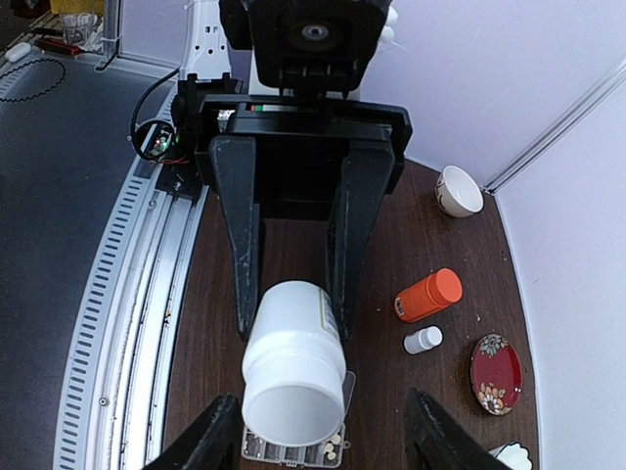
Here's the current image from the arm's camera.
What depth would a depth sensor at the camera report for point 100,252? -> Around 0.370 m.
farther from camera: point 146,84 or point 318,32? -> Point 146,84.
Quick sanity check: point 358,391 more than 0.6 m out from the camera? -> No.
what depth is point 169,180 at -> Around 0.454 m.
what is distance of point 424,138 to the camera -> Around 0.751 m.
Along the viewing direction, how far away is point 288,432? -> Around 0.081 m.
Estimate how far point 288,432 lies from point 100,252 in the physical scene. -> Around 0.402 m.
